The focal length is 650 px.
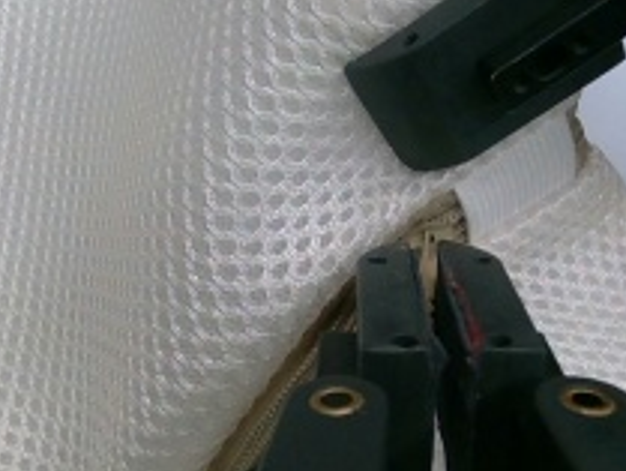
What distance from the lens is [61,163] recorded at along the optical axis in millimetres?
174

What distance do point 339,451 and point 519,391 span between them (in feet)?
0.08

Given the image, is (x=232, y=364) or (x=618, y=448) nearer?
(x=618, y=448)

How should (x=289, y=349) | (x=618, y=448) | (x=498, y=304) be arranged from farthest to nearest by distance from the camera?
(x=289, y=349) → (x=498, y=304) → (x=618, y=448)

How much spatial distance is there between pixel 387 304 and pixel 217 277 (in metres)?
0.06

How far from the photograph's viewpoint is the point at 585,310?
13.7 centimetres

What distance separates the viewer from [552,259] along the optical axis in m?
0.14

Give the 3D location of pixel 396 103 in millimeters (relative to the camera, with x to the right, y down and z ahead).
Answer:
(15, -23, 114)

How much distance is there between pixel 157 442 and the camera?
136 millimetres

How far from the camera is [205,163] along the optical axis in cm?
14.0

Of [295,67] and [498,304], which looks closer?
[498,304]

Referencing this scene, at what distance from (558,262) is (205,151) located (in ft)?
0.27

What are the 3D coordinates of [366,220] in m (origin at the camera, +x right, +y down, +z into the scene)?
(0.011, -0.003, 0.133)

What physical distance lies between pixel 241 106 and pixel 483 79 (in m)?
0.05

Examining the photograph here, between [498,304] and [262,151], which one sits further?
[262,151]

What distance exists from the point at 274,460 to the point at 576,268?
10.2 centimetres

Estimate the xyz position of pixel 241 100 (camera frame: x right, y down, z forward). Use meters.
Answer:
(-0.014, -0.027, 0.136)

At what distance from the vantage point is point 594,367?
133 millimetres

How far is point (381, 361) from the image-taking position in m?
0.08

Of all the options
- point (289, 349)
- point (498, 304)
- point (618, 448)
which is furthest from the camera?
point (289, 349)

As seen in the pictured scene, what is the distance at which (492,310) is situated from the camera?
84 millimetres

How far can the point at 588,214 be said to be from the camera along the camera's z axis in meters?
0.15

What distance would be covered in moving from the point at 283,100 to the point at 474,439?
0.08 metres
